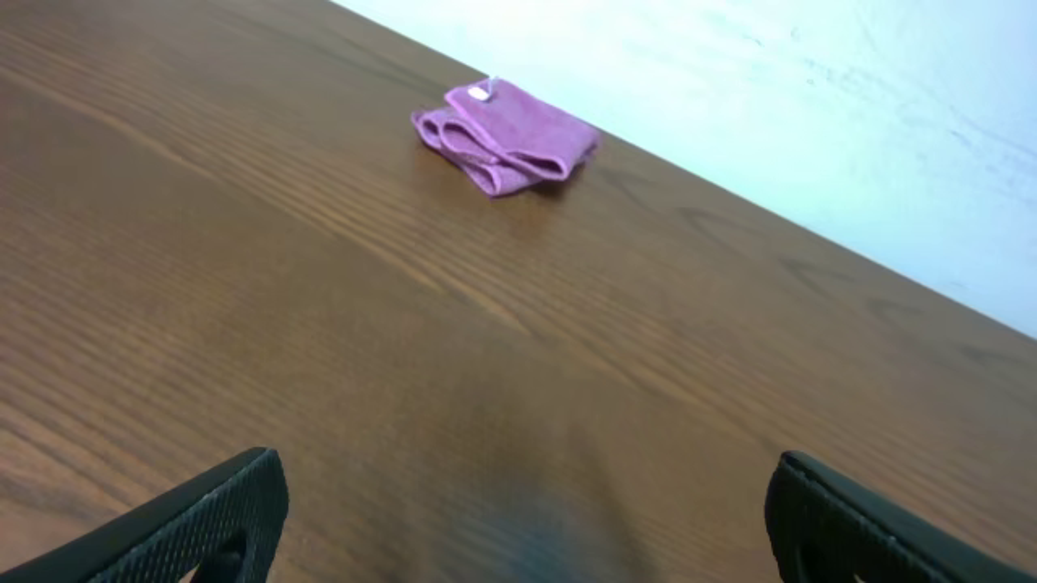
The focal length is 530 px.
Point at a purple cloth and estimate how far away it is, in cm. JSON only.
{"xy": [516, 143], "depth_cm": 42.7}
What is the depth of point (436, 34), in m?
0.62
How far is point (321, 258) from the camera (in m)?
0.32
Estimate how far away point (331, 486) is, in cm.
22.6
